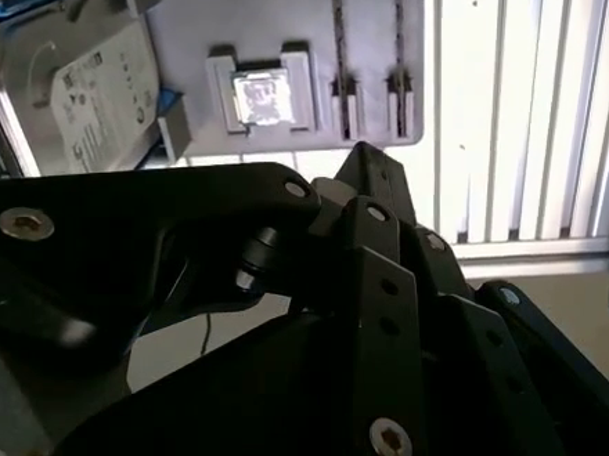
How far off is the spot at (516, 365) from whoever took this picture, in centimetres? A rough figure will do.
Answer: 9 cm
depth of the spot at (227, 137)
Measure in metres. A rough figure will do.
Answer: 0.38 m
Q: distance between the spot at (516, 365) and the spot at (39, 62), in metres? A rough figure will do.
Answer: 0.23 m
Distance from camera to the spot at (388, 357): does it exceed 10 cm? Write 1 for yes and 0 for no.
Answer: 0
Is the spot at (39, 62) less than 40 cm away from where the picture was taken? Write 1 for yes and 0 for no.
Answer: 1
